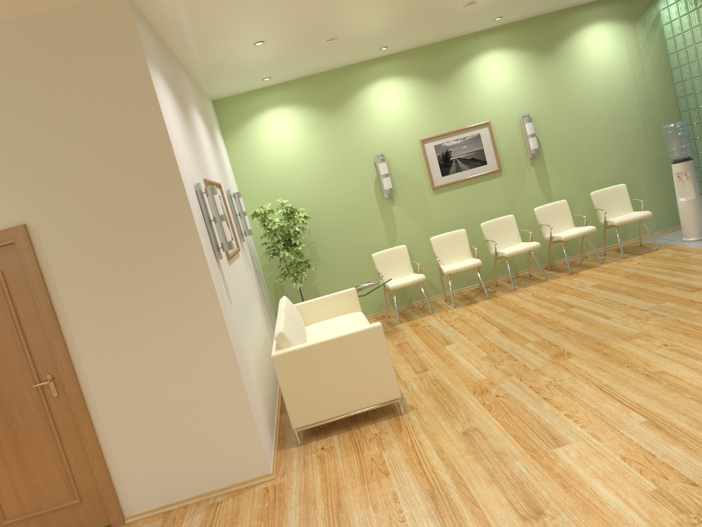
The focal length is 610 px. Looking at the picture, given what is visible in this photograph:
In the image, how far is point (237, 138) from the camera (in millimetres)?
7971

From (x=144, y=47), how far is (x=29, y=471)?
291 cm

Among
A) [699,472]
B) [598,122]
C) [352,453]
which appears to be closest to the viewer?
[699,472]

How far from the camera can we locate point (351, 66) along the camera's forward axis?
26.3 ft

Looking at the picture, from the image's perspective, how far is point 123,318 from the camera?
402 centimetres

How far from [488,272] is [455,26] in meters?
3.26

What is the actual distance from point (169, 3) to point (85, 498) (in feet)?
11.3

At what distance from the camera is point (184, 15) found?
14.9ft

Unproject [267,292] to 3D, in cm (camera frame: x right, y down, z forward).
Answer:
(-111, 39, 811)

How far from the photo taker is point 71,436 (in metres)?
4.08

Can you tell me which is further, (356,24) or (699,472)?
(356,24)

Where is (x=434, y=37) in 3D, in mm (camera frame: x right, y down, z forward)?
(1060, -2874, 7736)

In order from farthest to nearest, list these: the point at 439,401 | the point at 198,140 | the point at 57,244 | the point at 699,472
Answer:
the point at 198,140 → the point at 439,401 → the point at 57,244 → the point at 699,472

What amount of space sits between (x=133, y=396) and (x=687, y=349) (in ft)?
13.0

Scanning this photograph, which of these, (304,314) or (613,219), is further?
(613,219)

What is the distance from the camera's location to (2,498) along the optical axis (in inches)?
160

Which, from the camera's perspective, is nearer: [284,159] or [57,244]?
[57,244]

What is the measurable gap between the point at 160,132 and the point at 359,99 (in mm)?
4541

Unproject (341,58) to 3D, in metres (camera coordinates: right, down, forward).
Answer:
(-0.11, -2.52, 7.50)

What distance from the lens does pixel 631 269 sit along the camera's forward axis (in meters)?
7.21

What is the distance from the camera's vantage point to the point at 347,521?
342 cm

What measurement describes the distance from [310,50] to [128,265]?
12.1 ft

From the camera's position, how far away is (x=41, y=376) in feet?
13.2
